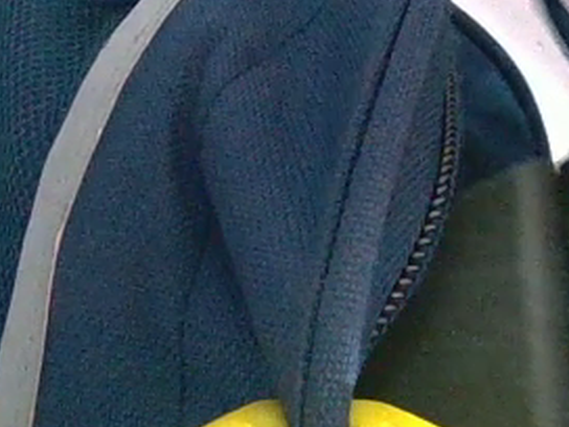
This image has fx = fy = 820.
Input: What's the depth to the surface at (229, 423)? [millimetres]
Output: The surface at (229, 423) sits about 87 millimetres away.
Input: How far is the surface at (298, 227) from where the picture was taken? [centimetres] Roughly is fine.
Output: The camera is 10 centimetres from the surface at (298, 227).
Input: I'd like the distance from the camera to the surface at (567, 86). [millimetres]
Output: 396 millimetres from the camera.
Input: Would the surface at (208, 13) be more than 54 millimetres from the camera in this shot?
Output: yep
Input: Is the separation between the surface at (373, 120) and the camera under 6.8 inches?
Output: yep
